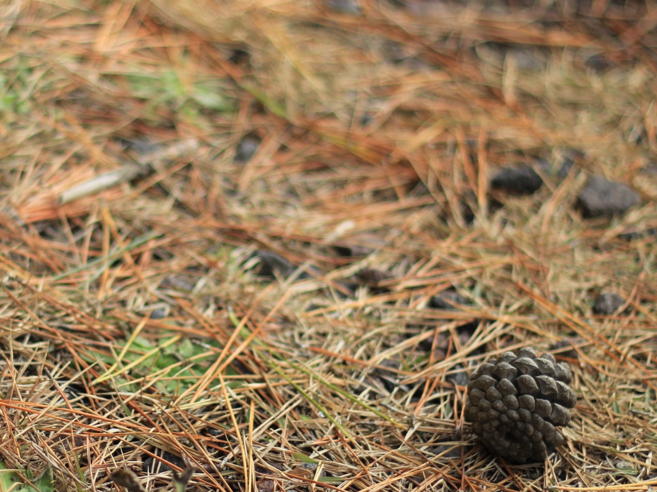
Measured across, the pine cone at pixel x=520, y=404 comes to 4.6 centimeters.
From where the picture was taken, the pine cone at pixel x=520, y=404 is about 47.0 centimeters away.
